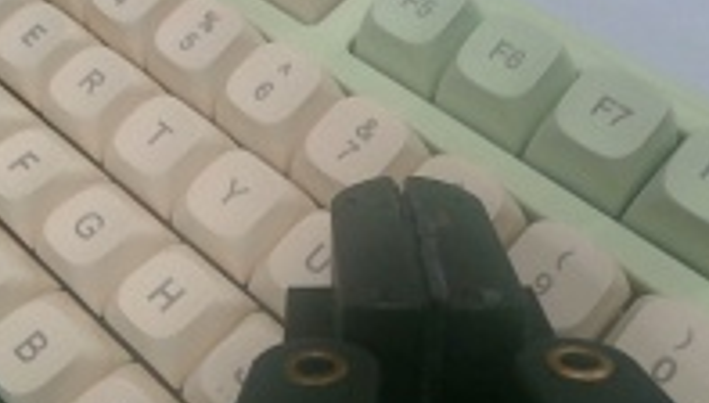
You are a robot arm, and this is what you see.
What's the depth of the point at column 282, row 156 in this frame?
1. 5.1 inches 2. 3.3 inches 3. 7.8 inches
1
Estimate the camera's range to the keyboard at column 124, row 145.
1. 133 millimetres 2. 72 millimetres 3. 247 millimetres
1
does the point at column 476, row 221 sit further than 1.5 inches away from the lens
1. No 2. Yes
2
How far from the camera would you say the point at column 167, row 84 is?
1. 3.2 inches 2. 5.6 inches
2
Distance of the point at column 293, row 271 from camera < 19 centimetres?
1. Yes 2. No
1
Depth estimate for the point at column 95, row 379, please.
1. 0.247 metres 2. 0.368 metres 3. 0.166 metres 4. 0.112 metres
4
